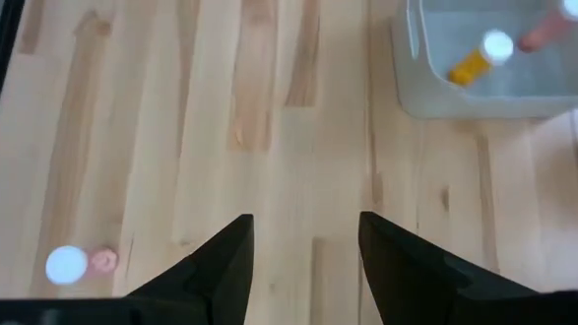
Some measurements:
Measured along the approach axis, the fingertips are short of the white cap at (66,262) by 10 cm.
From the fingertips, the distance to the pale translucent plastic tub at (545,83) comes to 37 cm.
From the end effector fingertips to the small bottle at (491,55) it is 27 cm.
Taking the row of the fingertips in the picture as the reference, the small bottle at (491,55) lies above it.
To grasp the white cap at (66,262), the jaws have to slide left.
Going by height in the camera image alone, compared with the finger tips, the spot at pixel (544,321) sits lower.
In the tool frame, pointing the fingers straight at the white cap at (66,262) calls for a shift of 17 cm to the left and 8 cm down.
